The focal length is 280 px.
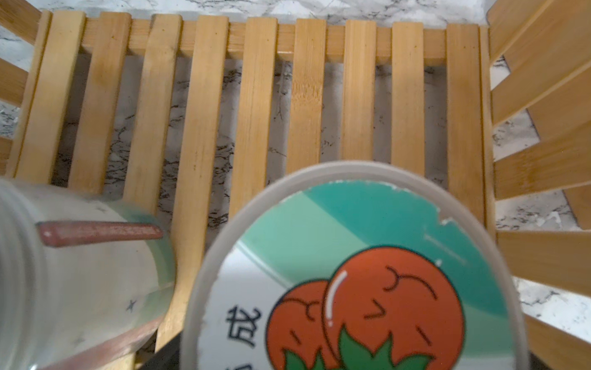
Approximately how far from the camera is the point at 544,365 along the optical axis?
67 millimetres

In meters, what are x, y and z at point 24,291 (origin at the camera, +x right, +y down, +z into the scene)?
(-0.074, 0.028, 0.091)

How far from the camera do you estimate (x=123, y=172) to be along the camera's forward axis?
0.19m

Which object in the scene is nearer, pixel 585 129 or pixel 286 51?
pixel 585 129

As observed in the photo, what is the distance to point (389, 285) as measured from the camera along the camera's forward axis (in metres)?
0.06

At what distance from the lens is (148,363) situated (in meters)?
0.08

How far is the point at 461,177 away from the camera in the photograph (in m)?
0.15

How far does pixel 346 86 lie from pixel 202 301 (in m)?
0.14

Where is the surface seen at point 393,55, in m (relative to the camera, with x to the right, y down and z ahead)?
(0.062, -0.075, 0.167)

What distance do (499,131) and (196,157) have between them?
0.637 feet

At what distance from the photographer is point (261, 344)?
0.219 ft

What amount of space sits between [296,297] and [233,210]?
4.20 inches

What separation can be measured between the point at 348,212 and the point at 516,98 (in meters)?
0.13

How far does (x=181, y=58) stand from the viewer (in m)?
0.20

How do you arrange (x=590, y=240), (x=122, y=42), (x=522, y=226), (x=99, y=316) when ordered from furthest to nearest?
1. (x=122, y=42)
2. (x=522, y=226)
3. (x=99, y=316)
4. (x=590, y=240)

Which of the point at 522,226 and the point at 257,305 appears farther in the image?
the point at 522,226

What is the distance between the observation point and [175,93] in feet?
0.65

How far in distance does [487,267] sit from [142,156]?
0.18 m

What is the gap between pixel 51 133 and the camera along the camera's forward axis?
18.8cm

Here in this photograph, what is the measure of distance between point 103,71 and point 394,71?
0.18 metres

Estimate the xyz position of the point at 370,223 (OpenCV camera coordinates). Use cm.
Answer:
(1.9, 0.9, 6.7)

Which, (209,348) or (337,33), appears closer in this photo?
(209,348)

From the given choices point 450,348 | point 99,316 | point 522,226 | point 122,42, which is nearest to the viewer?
point 450,348
